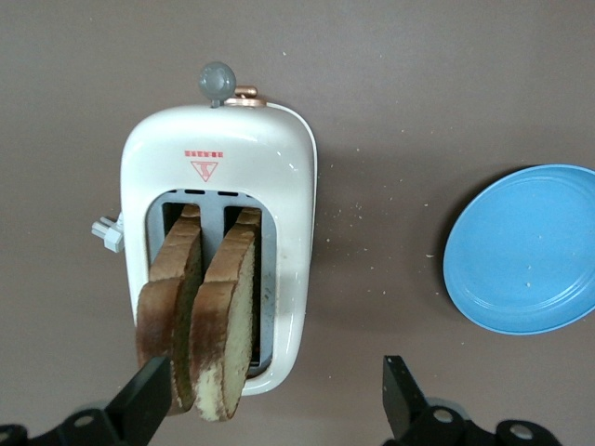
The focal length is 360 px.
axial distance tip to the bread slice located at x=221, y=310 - 2.3 centimetres
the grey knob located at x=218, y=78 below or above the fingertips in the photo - above
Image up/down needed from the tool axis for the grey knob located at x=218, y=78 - up
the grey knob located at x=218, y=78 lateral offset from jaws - left: 4.1 centimetres
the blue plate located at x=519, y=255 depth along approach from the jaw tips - 24.1 centimetres
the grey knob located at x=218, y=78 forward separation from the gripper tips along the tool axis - 7.2 centimetres
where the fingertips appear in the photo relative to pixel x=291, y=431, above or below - above
